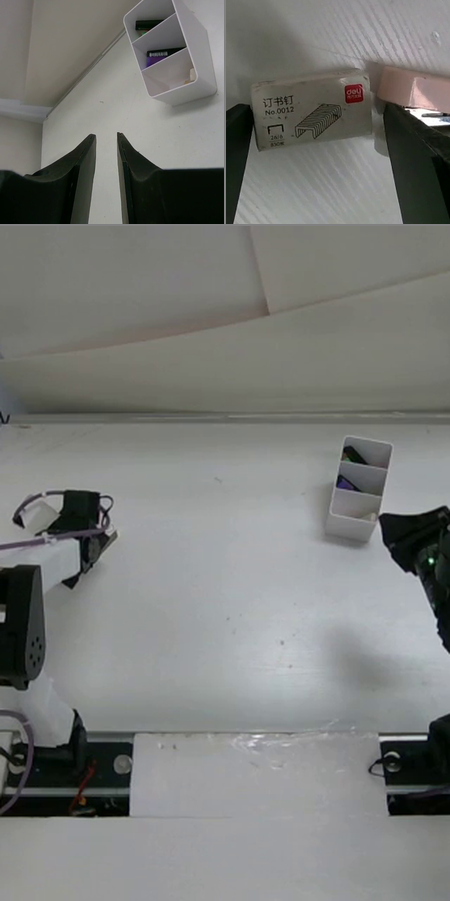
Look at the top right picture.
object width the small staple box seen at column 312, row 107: 0.031 meters
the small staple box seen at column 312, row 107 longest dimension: 0.054 meters
